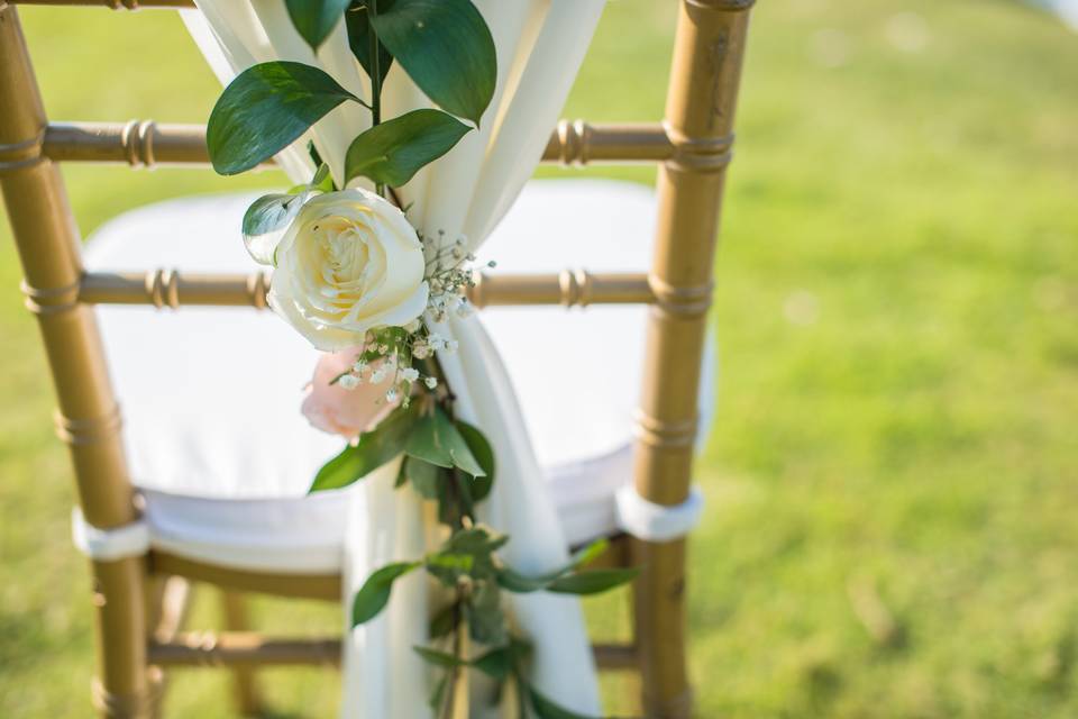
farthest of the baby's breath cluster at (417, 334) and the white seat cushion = white seat cushion
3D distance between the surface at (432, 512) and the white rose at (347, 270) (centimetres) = 22.3
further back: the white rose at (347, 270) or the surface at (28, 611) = surface at (28, 611)
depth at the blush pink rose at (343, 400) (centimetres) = 83.9
